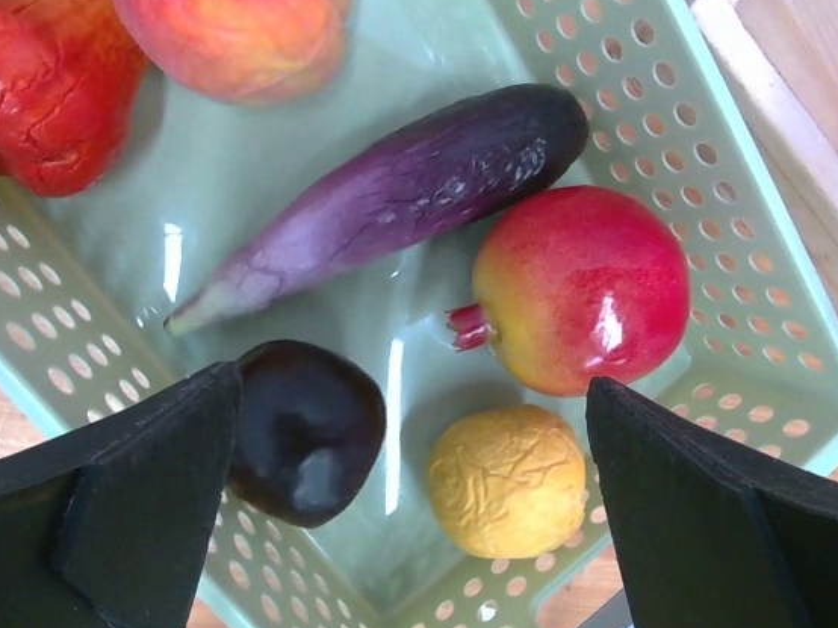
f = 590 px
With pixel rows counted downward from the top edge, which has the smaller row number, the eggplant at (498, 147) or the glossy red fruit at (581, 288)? The eggplant.
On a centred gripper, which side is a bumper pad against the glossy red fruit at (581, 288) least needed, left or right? Left.
